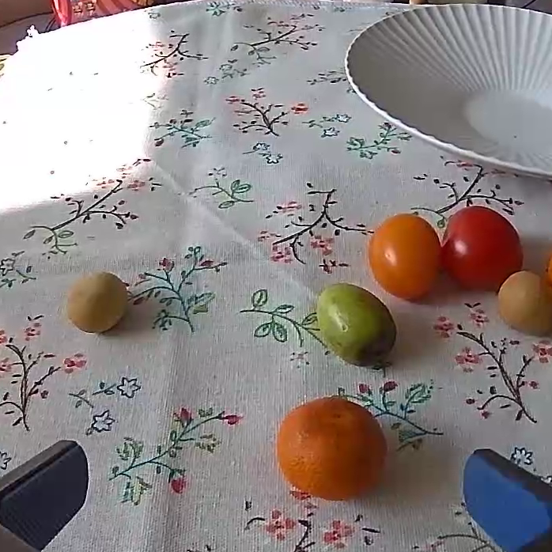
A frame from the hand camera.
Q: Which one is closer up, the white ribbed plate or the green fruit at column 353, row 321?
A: The green fruit
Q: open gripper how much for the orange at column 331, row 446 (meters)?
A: 0.036 m
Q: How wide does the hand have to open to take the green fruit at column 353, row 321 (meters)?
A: 0.035 m
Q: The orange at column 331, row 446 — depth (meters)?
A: 0.184 m
